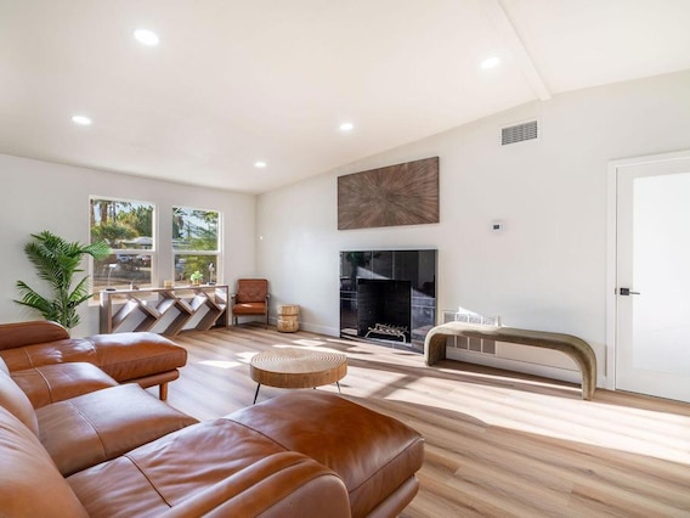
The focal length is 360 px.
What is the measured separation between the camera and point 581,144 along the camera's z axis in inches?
135

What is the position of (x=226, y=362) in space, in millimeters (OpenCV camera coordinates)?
(-1332, 1165, 4052)

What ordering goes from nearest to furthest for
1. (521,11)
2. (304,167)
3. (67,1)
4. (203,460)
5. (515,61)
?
(203,460) → (67,1) → (521,11) → (515,61) → (304,167)

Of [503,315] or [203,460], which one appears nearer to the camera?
[203,460]

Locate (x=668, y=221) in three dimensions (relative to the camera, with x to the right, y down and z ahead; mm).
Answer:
(2692, -308, 3058)

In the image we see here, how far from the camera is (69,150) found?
4.11 metres

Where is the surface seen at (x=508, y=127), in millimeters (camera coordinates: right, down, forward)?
(1725, -1394, 3863)

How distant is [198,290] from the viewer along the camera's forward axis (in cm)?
574

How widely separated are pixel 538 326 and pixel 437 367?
1098mm

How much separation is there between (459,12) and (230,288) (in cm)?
529

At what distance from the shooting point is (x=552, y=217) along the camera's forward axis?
361cm

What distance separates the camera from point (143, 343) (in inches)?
113

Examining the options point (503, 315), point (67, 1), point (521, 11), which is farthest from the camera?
point (503, 315)

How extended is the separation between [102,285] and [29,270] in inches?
32.5

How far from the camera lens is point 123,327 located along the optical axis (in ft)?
16.7

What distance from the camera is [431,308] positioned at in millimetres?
4371

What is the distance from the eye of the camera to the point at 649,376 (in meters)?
3.14

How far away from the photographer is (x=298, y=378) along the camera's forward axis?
2542mm

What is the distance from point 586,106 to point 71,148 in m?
5.40

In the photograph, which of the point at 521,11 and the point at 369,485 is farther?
the point at 521,11

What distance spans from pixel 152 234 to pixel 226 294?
1.48 m

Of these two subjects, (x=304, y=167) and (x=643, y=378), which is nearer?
(x=643, y=378)

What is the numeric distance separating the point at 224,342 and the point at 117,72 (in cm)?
348
